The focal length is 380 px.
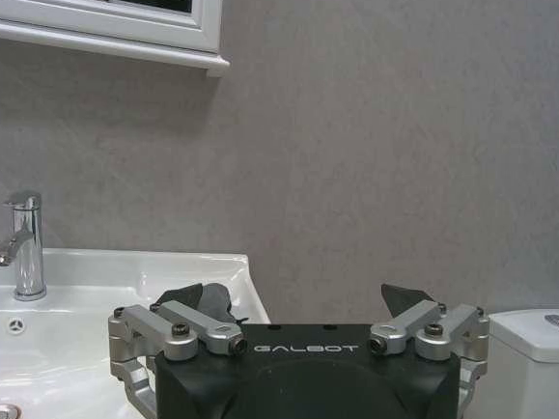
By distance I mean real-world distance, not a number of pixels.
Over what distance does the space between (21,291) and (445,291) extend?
967 mm

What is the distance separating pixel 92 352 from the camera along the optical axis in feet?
2.137

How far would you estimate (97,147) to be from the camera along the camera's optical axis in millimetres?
715

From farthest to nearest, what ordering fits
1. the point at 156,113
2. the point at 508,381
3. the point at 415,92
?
1. the point at 508,381
2. the point at 415,92
3. the point at 156,113

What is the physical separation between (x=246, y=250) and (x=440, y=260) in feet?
1.682

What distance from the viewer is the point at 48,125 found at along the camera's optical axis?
26.98 inches

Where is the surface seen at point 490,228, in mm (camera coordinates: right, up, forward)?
(561, -50, 999)

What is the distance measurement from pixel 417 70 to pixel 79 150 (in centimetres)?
74.1

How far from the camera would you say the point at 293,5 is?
0.754 m

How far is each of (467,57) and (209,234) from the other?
0.726 meters

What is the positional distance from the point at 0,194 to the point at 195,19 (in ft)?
1.587

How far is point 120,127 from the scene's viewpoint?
718mm

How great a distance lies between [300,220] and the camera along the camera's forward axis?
85.9cm

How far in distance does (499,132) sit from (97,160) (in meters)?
0.940

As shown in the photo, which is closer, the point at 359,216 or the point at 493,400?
the point at 359,216

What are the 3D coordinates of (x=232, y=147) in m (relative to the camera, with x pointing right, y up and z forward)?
(-0.099, 0.130, 0.783)

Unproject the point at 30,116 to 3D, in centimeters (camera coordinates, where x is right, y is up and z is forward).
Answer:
(-45.6, 17.1, 67.4)

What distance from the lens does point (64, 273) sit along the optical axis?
0.721m

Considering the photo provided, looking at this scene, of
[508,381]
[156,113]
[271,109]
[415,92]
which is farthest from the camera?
[508,381]

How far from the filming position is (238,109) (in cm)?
77.0

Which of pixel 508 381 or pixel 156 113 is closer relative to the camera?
pixel 156 113

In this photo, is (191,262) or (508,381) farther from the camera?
(508,381)

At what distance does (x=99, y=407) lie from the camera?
59.0 cm
